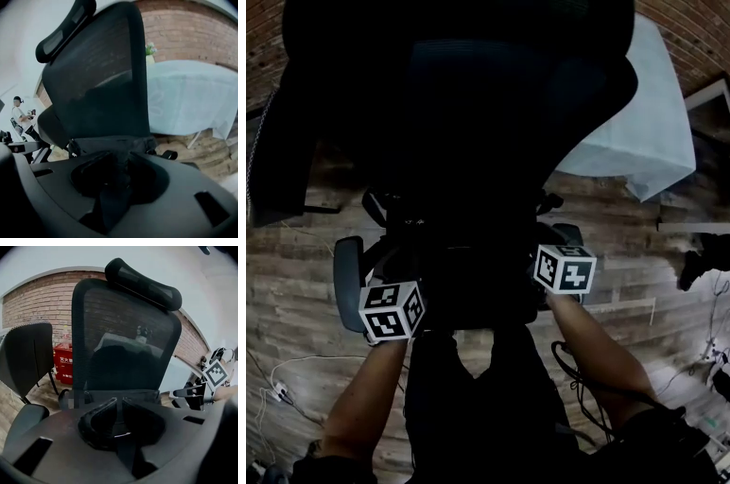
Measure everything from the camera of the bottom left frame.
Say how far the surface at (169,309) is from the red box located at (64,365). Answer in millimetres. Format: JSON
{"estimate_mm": 1009}
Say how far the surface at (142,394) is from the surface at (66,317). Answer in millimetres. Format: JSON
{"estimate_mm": 1022}
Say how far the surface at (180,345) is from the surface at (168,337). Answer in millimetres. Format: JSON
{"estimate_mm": 1156}
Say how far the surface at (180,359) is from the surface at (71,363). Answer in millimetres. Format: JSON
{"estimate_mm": 1767}
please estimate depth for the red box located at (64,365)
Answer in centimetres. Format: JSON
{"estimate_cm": 68.4}
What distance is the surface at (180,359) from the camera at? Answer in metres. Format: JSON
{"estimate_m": 1.094}
